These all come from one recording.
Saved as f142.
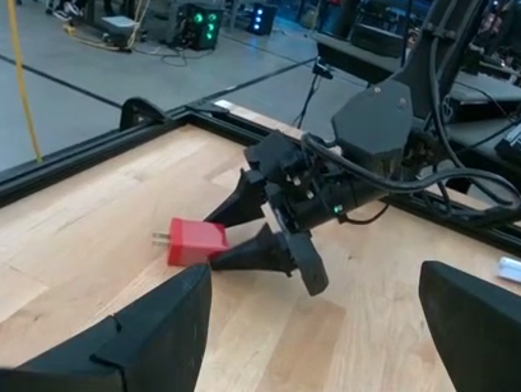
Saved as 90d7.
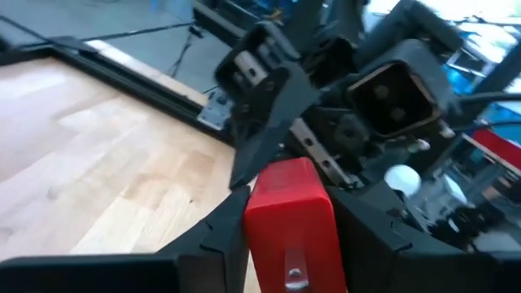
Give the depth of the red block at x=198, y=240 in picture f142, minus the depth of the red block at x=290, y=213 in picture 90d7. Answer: 32.4 cm.
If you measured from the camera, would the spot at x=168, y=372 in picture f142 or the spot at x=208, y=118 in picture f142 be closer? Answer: The spot at x=168, y=372 in picture f142.
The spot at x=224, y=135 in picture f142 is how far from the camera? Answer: Approximately 70.5 cm.
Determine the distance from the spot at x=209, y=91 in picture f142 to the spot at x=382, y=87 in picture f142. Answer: Approximately 341.7 cm.
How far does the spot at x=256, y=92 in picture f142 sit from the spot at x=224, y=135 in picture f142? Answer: Approximately 307.5 cm.
